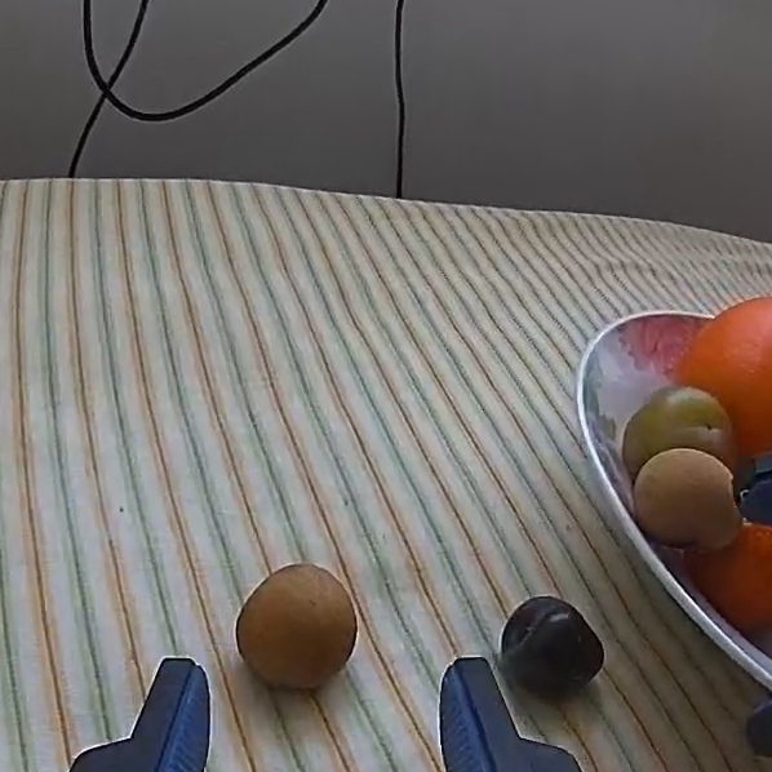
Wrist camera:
Width-wise, the brown round fruit at pixel (293,630) comes in at 27 mm.
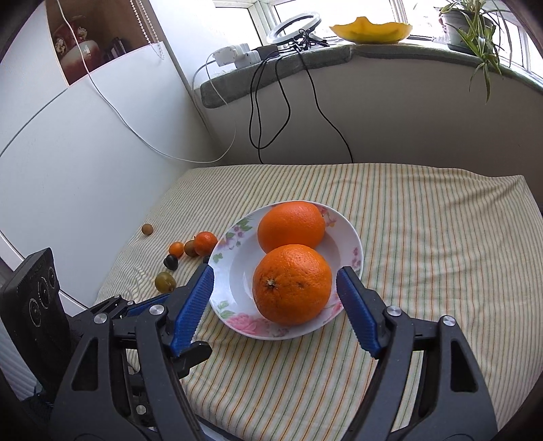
Width-wise, the large orange at pixel (293,276) comes in at 68 mm.
